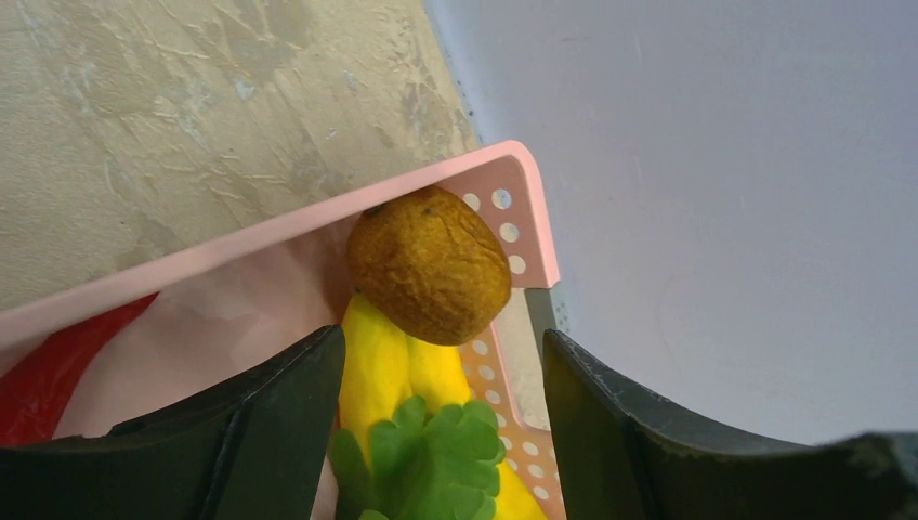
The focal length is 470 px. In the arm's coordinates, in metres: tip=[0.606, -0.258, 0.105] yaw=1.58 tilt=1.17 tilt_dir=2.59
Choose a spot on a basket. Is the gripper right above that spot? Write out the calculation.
Basket: pixel (253, 286)
Spot straight below the gripper: (300, 326)
Offset right in the image ≈ -0.021 m
Offset up in the image ≈ 0.017 m
Image right, in the arm's axes = (cos(yaw), sin(yaw)) = (cos(1.58), sin(1.58)) = (-0.009, 1.000)
Image up, in the arm's axes = (-sin(yaw), cos(yaw)) = (-1.000, -0.009)
Move = offset right * image right + offset up * image up = -0.021 * (-0.009, 1.000) + 0.017 * (-1.000, -0.009) = (-0.017, -0.021) m
Goal = tip + move = (0.606, -0.258) + (-0.017, -0.021) = (0.589, -0.279) m
Length of the move = sqrt((-0.017)^2 + (-0.021)^2) = 0.027 m
Lined up (within 0.02 m)? 0.027 >= 0.02, so no
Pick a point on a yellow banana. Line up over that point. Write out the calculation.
Yellow banana: pixel (374, 378)
Spot straight below the gripper: (300, 326)
Offset right in the image ≈ 0.015 m
Offset up in the image ≈ -0.020 m
Image right, in the arm's axes = (cos(yaw), sin(yaw)) = (cos(1.58), sin(1.58)) = (-0.009, 1.000)
Image up, in the arm's axes = (-sin(yaw), cos(yaw)) = (-1.000, -0.009)
Move = offset right * image right + offset up * image up = 0.015 * (-0.009, 1.000) + (-0.020) * (-1.000, -0.009) = (0.020, 0.015) m
Goal = tip + move = (0.606, -0.258) + (0.020, 0.015) = (0.626, -0.243) m
Length of the move = sqrt(0.020^2 + 0.015^2) = 0.025 m
Already lined up (within 0.02 m)? 0.025 >= 0.02, so no
